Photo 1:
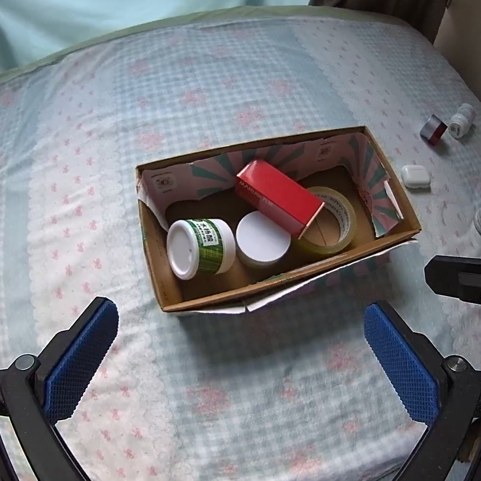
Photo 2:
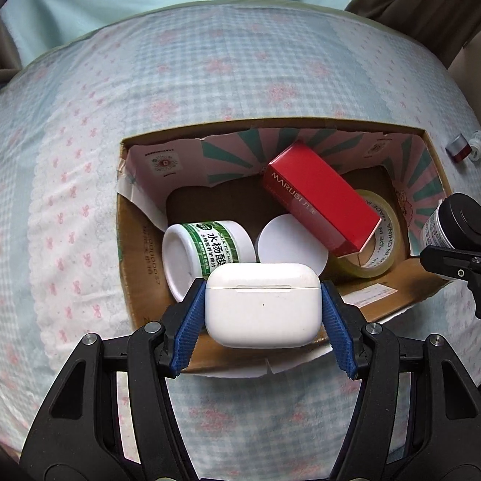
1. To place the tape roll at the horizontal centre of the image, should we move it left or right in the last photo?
left
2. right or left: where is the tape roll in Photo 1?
right
